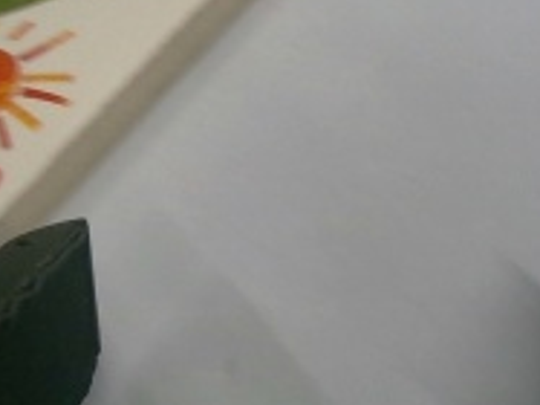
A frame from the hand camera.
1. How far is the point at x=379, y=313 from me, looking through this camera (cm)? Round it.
Approx. 11 centimeters
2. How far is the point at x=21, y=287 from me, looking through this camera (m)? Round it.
Approx. 0.07 meters
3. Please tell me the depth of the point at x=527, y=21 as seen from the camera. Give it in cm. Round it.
Approx. 14 centimeters
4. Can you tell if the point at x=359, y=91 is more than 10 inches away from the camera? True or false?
False
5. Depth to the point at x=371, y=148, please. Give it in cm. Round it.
Approx. 13 centimeters
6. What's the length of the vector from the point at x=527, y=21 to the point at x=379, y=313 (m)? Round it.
Approx. 0.08 meters
